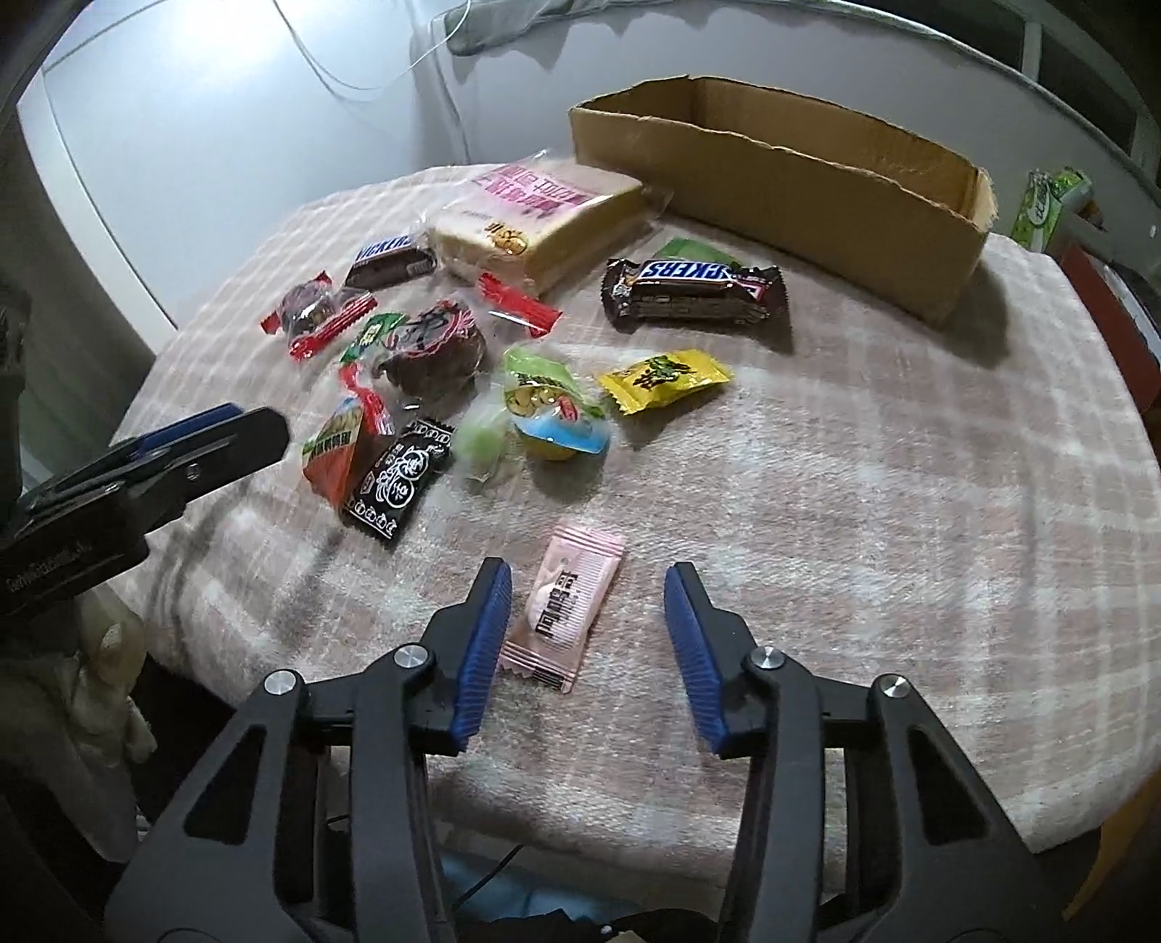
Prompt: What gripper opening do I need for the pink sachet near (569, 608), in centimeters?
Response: 2.0 centimeters

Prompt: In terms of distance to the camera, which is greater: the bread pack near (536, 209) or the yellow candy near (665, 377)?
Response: The bread pack

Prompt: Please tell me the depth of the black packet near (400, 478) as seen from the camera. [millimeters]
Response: 149 millimeters

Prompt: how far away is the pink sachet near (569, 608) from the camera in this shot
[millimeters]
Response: 123 millimeters

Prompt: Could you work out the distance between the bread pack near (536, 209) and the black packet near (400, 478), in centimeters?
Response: 14.8 centimeters

